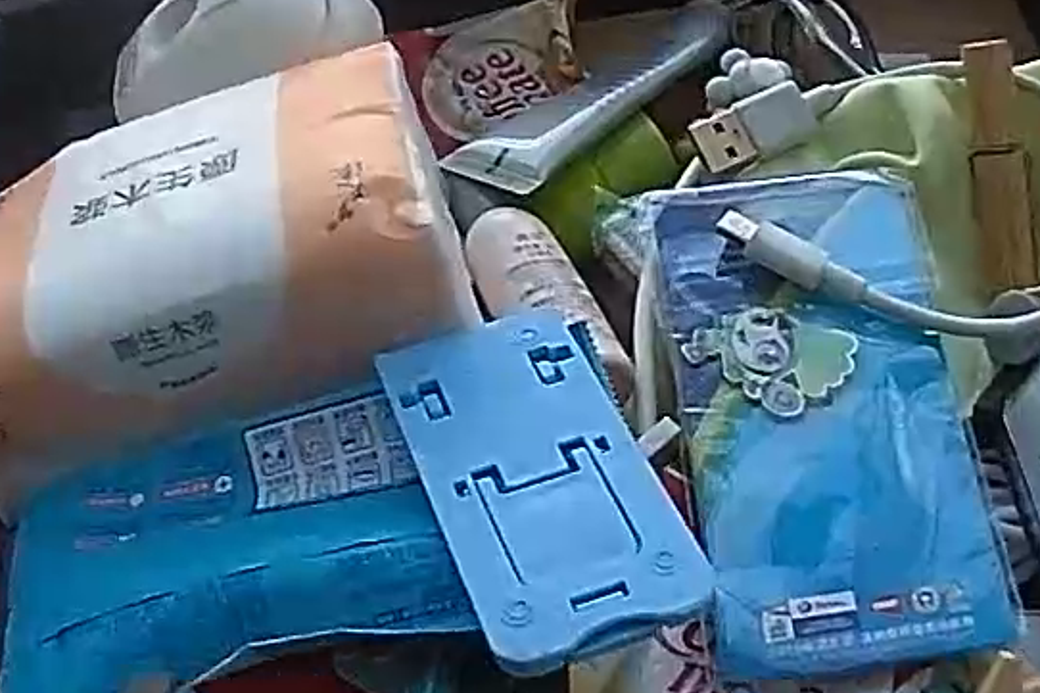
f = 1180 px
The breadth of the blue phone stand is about 3.5 cm.
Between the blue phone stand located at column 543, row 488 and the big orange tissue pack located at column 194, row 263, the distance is 7.7 cm.
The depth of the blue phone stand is 19.1 cm.
